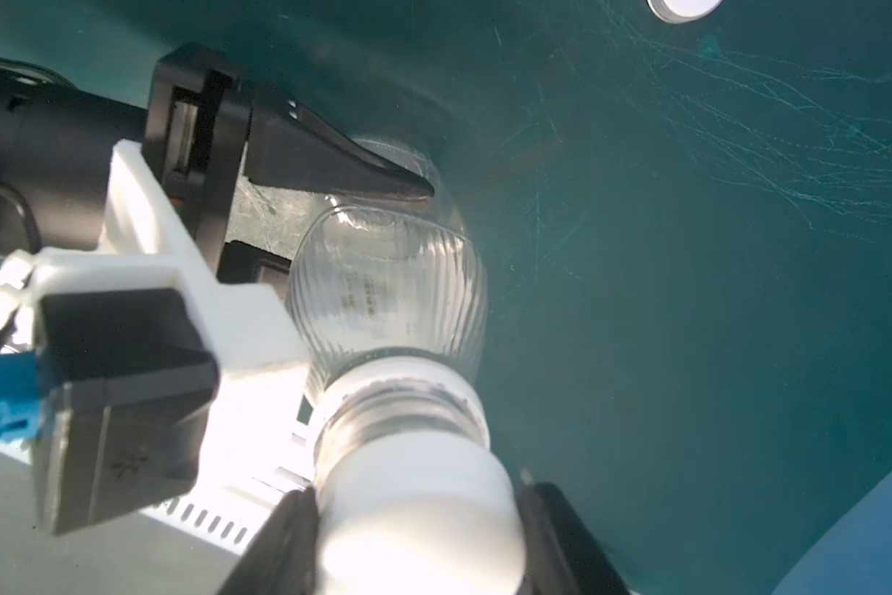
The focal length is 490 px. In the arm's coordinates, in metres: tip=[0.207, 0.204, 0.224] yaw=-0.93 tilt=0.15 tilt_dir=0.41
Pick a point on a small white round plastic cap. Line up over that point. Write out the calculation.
Small white round plastic cap: pixel (421, 556)
Where the gripper would land: (405, 210)
Error right in the image ≈ -0.003 m
Error up in the image ≈ 0.003 m
Image right, in the arm's axes = (cos(yaw), sin(yaw)) = (cos(-0.93), sin(-0.93)) = (0.598, -0.802)
Image up, in the arm's axes = (-sin(yaw), cos(yaw)) = (0.802, 0.598)
Move = error right · image right + error up · image up = -0.003 · (0.598, -0.802) + 0.003 · (0.802, 0.598) = (0.001, 0.004) m
Target = tip + move = (0.207, 0.204) + (0.001, 0.004) = (0.208, 0.208) m
Distance to move = √(0.001² + 0.004²) = 0.004 m
Already lined up (within 0.02 m)? 0.004 < 0.02, so yes
